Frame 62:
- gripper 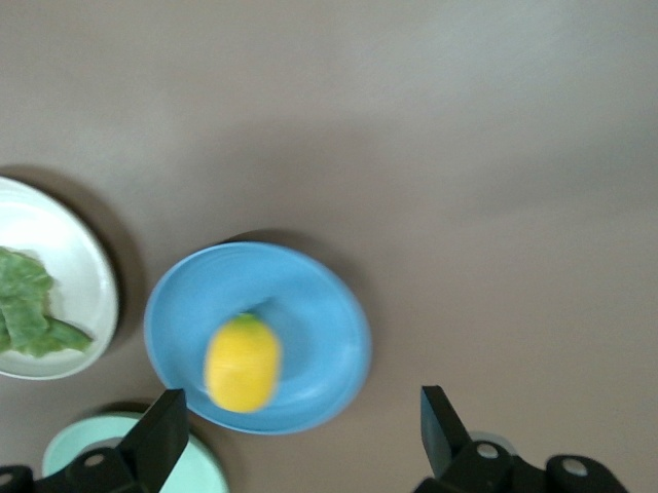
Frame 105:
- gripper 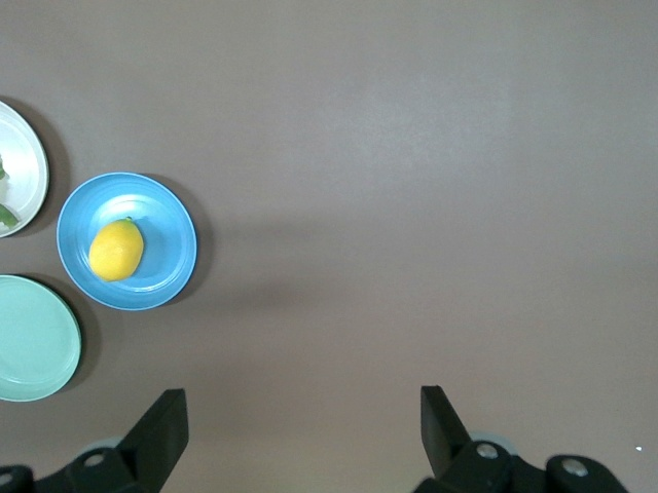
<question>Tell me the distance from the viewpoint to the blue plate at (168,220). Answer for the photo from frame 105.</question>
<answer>565 mm, roughly.</answer>
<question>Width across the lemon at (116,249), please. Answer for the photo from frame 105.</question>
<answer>78 mm or so.</answer>
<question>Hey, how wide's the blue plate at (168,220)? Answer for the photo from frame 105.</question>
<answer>198 mm wide.</answer>
